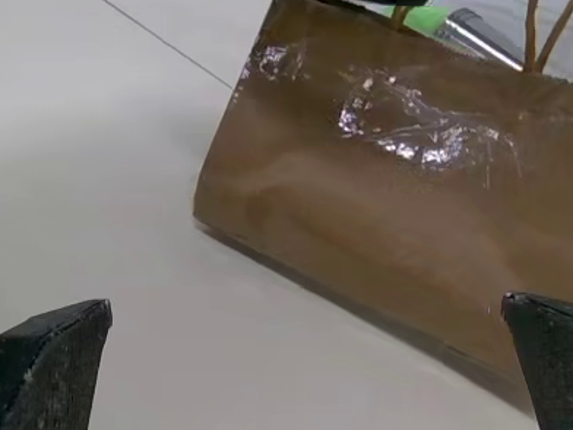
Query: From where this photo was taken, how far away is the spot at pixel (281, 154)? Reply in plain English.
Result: 29.2 cm, roughly.
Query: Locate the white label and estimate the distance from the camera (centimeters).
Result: I can't answer that: there isn't a white label in the photo.
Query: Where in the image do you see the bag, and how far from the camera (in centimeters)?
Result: (433, 205), 27.2 cm
